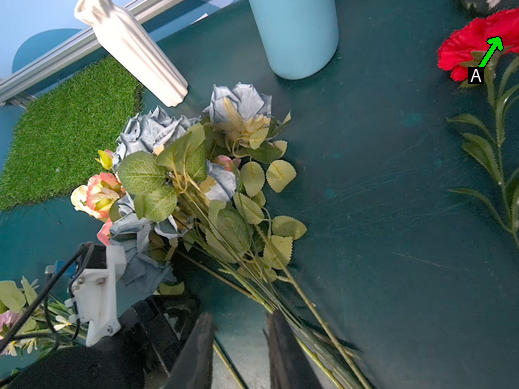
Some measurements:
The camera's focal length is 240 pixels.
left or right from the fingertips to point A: right
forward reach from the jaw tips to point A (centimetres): 18.9
